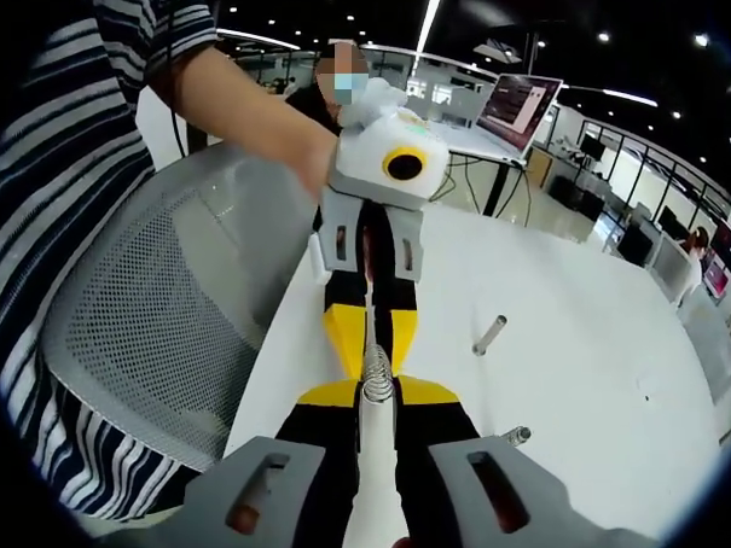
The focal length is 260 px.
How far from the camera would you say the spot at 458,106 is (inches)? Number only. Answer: 157.7
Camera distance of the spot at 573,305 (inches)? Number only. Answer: 13.6
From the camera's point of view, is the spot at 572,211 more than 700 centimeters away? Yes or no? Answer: No.
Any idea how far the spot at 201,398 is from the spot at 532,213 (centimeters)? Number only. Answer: 359.1
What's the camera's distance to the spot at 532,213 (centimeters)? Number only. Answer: 276.8
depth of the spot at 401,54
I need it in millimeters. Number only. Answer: 3611
